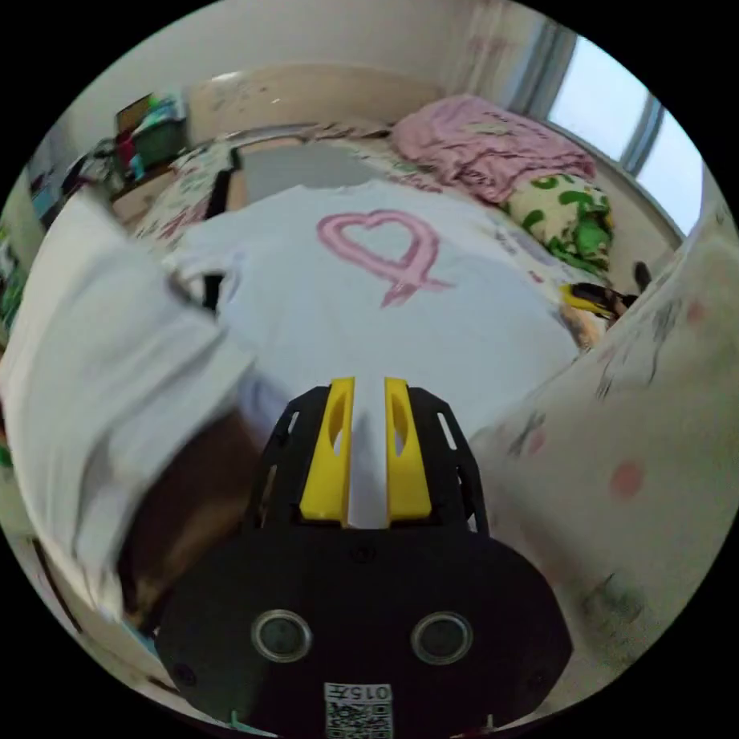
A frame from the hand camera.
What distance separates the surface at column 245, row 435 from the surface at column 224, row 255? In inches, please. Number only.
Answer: 15.0
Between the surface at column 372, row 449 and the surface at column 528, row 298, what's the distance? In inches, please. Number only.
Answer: 19.8
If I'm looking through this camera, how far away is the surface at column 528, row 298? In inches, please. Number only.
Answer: 17.7
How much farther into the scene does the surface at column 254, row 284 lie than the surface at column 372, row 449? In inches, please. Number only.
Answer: 3.3
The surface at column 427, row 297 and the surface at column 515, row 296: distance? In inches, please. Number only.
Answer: 9.6
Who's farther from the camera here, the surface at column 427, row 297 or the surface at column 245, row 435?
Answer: surface at column 427, row 297
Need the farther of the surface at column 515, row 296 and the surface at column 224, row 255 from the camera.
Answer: surface at column 515, row 296
